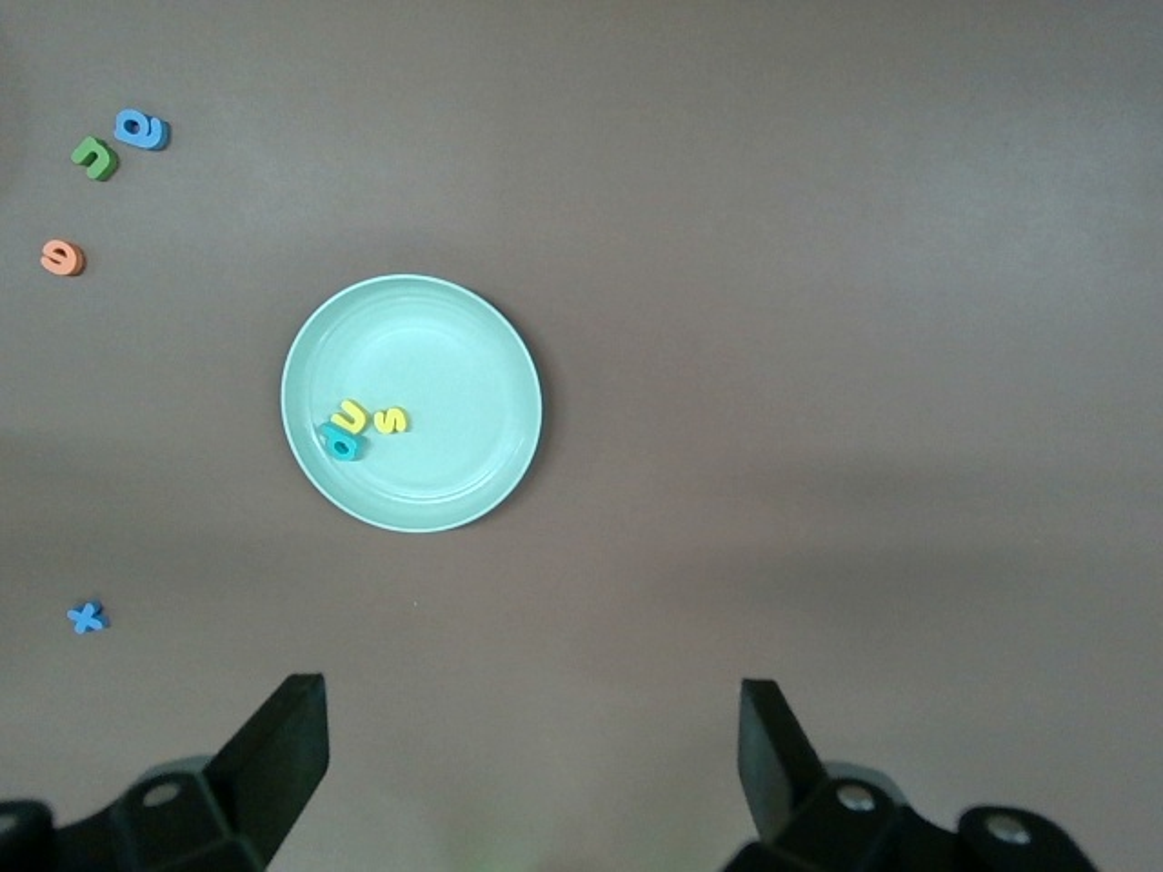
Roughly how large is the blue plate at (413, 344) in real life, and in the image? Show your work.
True span ~ 19.8 cm
Opposite edges: (282, 403), (540, 403)
Span in the image = 540 - 282 = 258 px
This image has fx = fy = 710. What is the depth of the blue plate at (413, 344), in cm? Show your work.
Distance = focal length * true span / span in the image = 710 * 19.8 / 258 = 54.5 cm
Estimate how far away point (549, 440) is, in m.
0.565
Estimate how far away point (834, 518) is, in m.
0.576
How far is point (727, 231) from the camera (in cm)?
53.2
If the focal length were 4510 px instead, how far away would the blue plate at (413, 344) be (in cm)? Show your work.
Distance = focal length * true span / span in the image = 4510 * 19.8 / 258 = 346.1 cm
